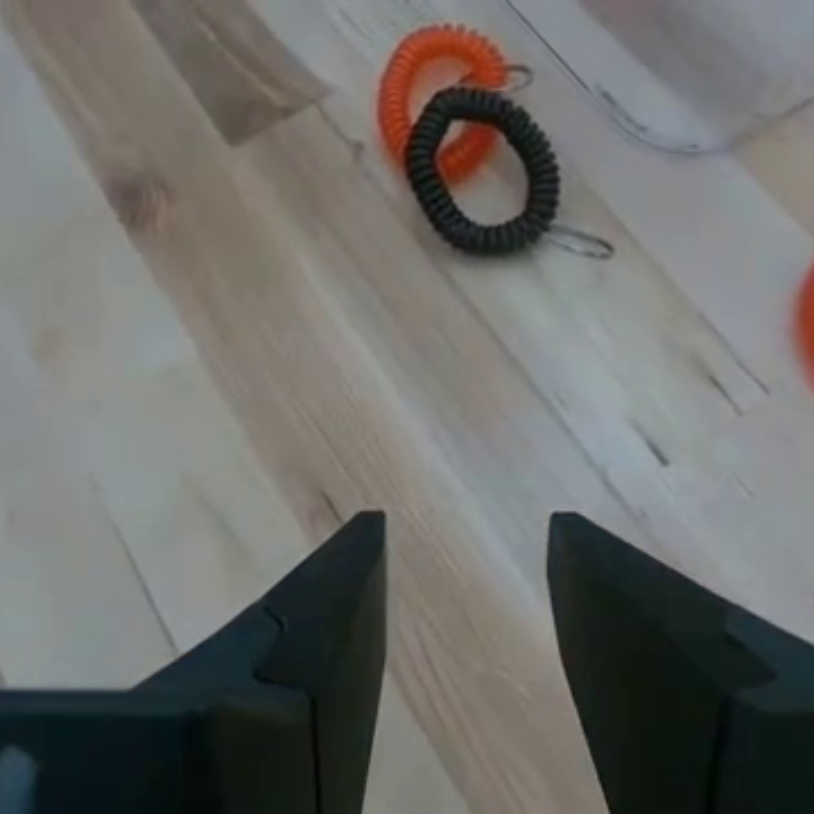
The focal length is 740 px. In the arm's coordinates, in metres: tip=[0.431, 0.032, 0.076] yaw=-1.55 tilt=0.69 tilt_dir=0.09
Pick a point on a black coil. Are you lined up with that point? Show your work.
Black coil: pixel (478, 105)
Where the gripper would land if lowered vertically: (459, 590)
Gap right in the image ~ 0.010 m
Gap up in the image ~ 0.143 m
Image right, in the arm's axes = (cos(yaw), sin(yaw)) = (cos(-1.55), sin(-1.55)) = (0.021, -1.000)
Image up, in the arm's axes = (-sin(yaw), cos(yaw)) = (1.000, 0.021)
Move = gap right * image right + gap up * image up = 0.010 * (0.021, -1.000) + 0.143 * (1.000, 0.021) = (0.143, -0.007) m
Target = tip + move = (0.431, 0.032) + (0.143, -0.007) = (0.574, 0.025) m
Length of the move = sqrt(0.143**2 + (-0.007)**2) = 0.143 m
Lined up (within 0.02 m)? 0.143 >= 0.02, so no
